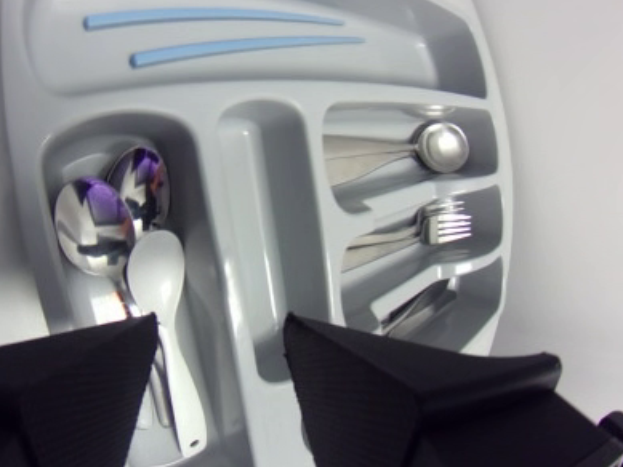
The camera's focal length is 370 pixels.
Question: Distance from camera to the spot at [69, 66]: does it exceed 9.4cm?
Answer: Yes

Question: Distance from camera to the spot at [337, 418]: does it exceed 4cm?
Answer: Yes

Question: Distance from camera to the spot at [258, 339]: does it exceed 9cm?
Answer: Yes

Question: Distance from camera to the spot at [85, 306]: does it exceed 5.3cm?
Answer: Yes

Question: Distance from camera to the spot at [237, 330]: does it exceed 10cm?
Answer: Yes

